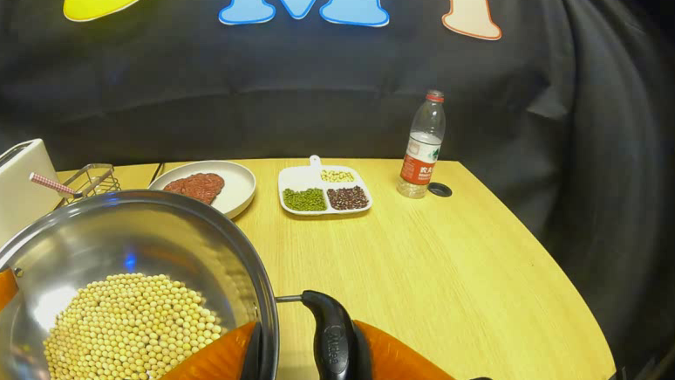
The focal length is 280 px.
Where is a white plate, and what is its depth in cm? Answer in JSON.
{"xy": [299, 178], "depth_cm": 54.2}
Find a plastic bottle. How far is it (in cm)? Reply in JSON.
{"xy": [426, 127], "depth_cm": 43.3}
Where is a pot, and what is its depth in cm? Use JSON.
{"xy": [152, 232], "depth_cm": 21.9}
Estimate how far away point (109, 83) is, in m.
0.493
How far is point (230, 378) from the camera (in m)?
0.081
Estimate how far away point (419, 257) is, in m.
0.382
